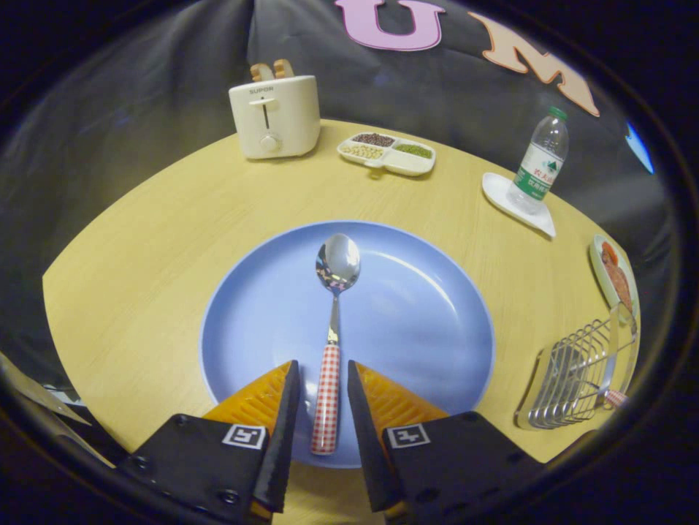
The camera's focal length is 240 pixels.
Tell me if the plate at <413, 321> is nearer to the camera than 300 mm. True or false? True
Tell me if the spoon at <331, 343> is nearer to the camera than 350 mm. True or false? True
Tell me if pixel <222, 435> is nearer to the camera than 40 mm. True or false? False
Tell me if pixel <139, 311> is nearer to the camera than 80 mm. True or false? False
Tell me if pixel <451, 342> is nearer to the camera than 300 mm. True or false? True
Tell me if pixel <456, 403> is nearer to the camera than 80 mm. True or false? False
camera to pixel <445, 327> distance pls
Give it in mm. 167
